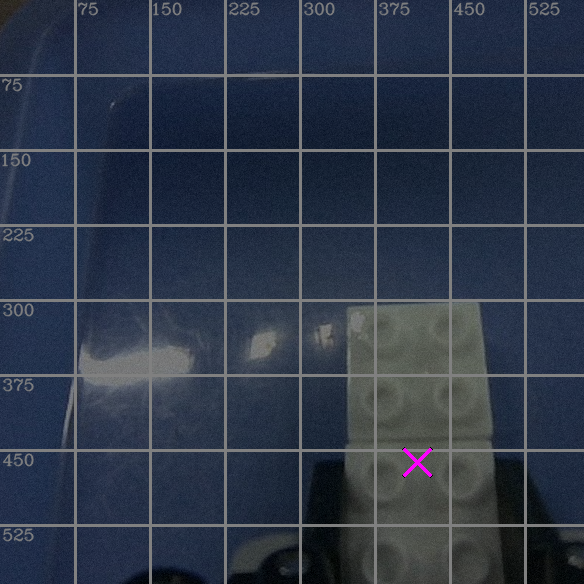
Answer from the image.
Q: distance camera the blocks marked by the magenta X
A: 0.145 m
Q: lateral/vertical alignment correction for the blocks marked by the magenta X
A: 0.001 m left, 0.016 m up
